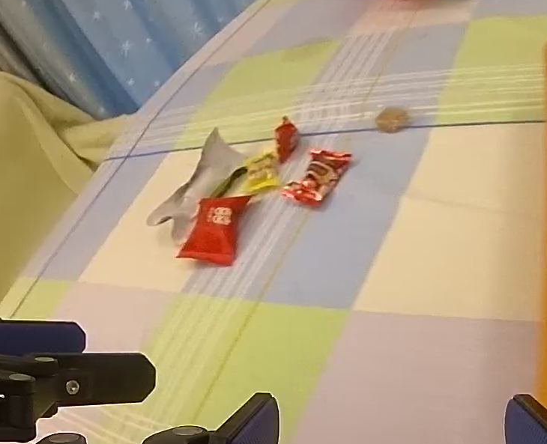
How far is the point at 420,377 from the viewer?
273mm

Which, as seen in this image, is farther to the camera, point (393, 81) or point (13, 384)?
point (393, 81)

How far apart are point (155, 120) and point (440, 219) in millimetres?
438

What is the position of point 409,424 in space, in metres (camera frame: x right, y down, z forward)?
(0.064, 0.099, 0.257)

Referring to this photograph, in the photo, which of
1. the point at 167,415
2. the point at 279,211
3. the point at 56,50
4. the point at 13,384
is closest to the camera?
the point at 13,384

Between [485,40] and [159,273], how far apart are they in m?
0.355

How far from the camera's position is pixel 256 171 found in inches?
18.47

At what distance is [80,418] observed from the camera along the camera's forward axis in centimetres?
37.5

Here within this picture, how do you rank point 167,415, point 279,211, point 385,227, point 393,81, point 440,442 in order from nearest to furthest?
point 440,442 < point 167,415 < point 385,227 < point 279,211 < point 393,81

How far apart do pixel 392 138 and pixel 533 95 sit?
0.116 meters

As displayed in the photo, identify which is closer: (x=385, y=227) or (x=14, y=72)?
(x=385, y=227)

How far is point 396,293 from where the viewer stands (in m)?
0.320

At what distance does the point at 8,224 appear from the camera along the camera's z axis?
1351 millimetres

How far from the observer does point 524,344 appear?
255mm

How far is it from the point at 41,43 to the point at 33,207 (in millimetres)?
429

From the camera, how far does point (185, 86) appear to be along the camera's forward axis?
2.362 ft

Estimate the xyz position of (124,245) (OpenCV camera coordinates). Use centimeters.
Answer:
(-13.9, 2.0, 50.9)

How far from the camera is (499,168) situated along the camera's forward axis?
353 millimetres

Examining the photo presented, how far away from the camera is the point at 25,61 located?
1.435 meters

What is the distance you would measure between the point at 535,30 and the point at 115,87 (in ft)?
3.824

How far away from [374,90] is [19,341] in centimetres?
37.0

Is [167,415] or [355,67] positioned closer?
[167,415]

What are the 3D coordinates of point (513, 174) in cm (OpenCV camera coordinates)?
(15.5, -3.3, 34.3)
